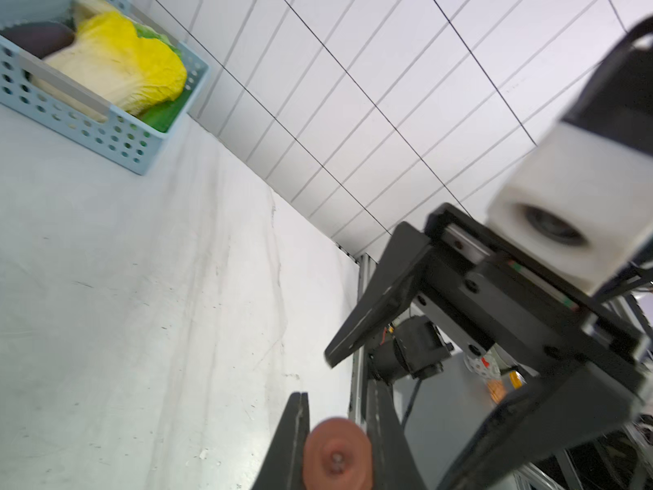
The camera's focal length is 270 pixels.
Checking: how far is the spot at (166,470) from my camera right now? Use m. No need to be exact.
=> 0.24 meters.
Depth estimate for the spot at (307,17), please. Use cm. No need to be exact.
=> 50 centimeters.
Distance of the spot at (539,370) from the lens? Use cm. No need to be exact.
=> 13 centimeters.
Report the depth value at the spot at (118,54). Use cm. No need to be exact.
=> 36 centimeters.
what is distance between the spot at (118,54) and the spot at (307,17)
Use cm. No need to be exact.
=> 32 centimeters.
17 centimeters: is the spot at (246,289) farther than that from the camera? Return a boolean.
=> True
